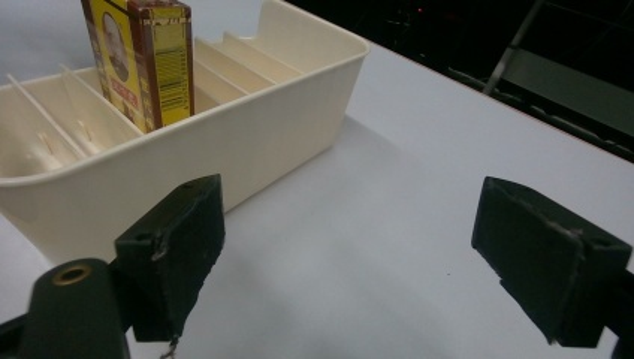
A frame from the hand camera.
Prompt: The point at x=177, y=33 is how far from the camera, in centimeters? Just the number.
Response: 15

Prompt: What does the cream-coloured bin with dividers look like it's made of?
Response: It looks like it's made of plastic.

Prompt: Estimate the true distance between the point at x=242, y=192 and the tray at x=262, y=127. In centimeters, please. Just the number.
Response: 5

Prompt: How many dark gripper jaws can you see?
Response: There are two dark gripper jaws.

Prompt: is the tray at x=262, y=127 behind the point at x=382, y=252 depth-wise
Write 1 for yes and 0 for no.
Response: 0

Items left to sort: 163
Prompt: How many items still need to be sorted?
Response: There are 163 items left to sort.

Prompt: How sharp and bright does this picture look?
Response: Slightly soft and rather dim.

